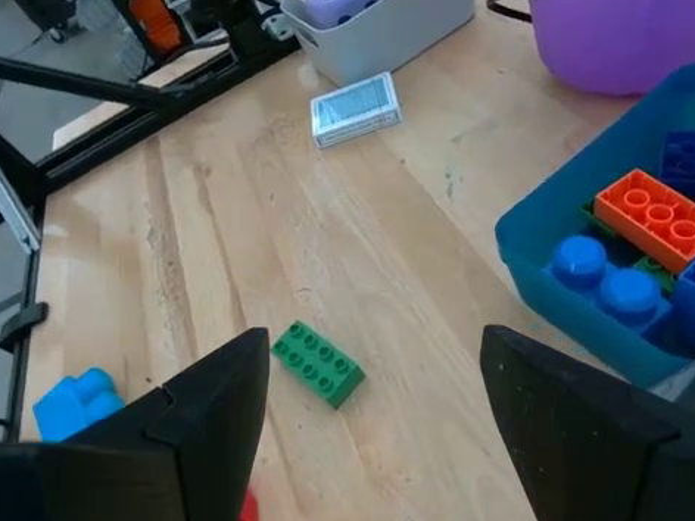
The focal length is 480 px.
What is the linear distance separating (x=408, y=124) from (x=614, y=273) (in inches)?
10.58

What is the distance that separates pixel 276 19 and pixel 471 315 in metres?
0.497

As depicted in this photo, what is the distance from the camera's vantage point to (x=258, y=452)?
320 millimetres

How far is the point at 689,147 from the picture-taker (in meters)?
0.320

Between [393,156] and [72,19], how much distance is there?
13.809ft

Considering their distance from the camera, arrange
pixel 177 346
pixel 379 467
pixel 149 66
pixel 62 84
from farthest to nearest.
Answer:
pixel 149 66
pixel 62 84
pixel 177 346
pixel 379 467

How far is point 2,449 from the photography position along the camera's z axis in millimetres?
33

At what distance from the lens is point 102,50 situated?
3.110 metres

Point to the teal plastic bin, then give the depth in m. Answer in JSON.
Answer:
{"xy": [561, 296], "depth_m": 0.261}

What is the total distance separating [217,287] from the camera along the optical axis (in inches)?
16.79

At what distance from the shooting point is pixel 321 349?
0.328 m

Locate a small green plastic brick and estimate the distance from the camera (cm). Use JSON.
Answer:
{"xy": [318, 362], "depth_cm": 32.6}

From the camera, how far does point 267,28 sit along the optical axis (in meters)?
0.621

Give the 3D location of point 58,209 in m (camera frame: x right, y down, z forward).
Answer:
(-0.386, -0.068, 0.614)

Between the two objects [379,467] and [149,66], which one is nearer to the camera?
[379,467]

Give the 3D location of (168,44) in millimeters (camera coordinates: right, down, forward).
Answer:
(-930, -1118, 2417)

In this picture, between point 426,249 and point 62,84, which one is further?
point 62,84

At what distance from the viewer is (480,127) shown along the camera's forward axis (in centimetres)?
43.4

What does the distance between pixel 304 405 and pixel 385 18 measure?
0.383 metres
